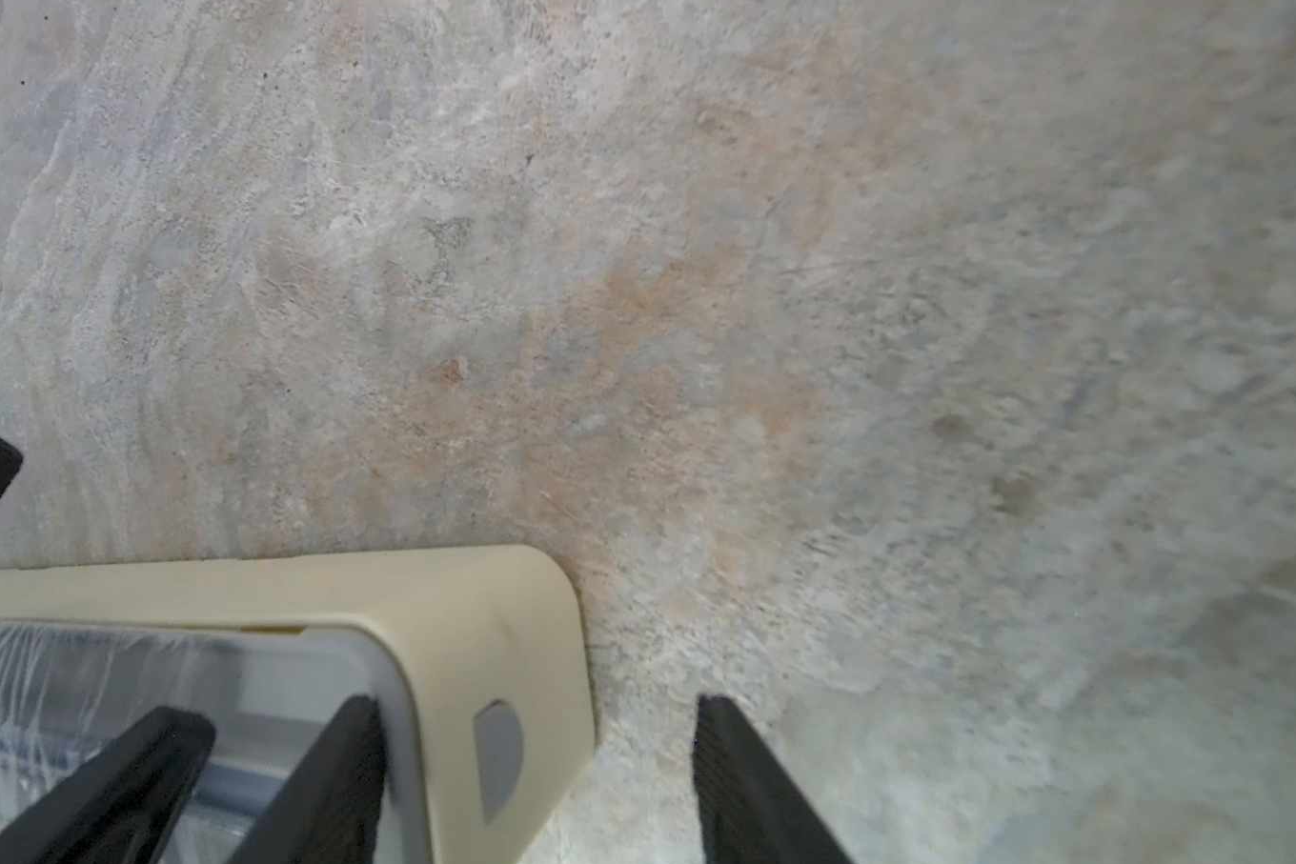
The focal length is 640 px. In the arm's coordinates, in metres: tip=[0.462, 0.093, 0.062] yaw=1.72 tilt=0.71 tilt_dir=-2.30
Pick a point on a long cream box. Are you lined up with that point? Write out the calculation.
Long cream box: at (473, 597)
Spot straight below the gripper: (668, 630)
Error right in the image ≈ -0.026 m
Error up in the image ≈ 0.011 m
Image right, in the arm's axes = (cos(yaw), sin(yaw)) = (cos(1.72), sin(1.72)) = (-0.149, 0.989)
Image up, in the arm's axes = (-sin(yaw), cos(yaw)) = (-0.989, -0.149)
Move = error right × image right + error up × image up = -0.026 × (-0.149, 0.989) + 0.011 × (-0.989, -0.149) = (-0.007, -0.027) m
New position = tip + move = (0.462, 0.093) + (-0.007, -0.027) = (0.455, 0.066) m
Distance to move = √((-0.007)² + (-0.027)²) = 0.028 m
Lined up (within 0.02 m)? 0.028 ≥ 0.02, so no
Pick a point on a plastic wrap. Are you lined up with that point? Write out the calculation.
Plastic wrap: at (22, 685)
Spot straight below the gripper: (668, 630)
Error right in the image ≈ -0.134 m
Error up in the image ≈ -0.016 m
Image right, in the arm's axes = (cos(yaw), sin(yaw)) = (cos(1.72), sin(1.72)) = (-0.149, 0.989)
Image up, in the arm's axes = (-sin(yaw), cos(yaw)) = (-0.989, -0.149)
Move = error right × image right + error up × image up = -0.134 × (-0.149, 0.989) + (-0.016) × (-0.989, -0.149) = (0.036, -0.130) m
New position = tip + move = (0.462, 0.093) + (0.036, -0.130) = (0.498, -0.037) m
Distance to move = √(0.036² + (-0.130)²) = 0.135 m
Lined up (within 0.02 m)? 0.135 ≥ 0.02, so no
